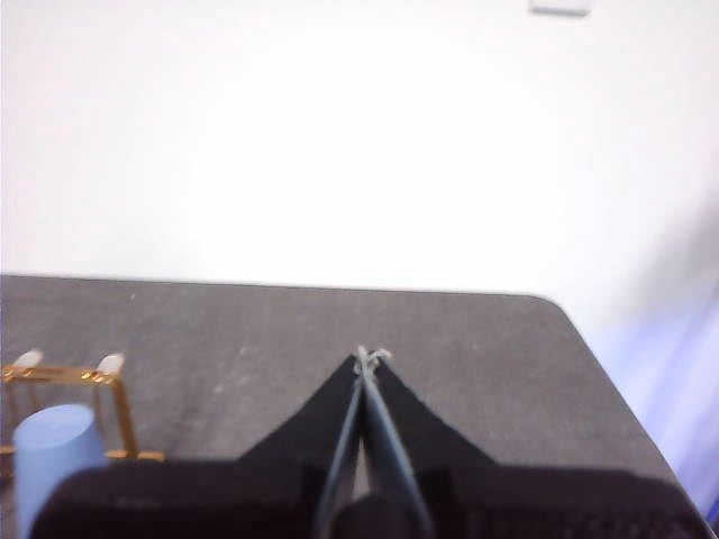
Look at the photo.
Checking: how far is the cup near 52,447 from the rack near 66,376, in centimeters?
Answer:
6.8 centimeters.
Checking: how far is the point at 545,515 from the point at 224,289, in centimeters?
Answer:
86.1 centimeters.
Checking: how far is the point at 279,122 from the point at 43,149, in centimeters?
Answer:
35.7 centimeters.
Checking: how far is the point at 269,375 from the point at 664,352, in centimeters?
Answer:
78.2 centimeters.
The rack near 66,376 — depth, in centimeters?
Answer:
44.0 centimeters.
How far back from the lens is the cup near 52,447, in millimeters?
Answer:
391 millimeters.
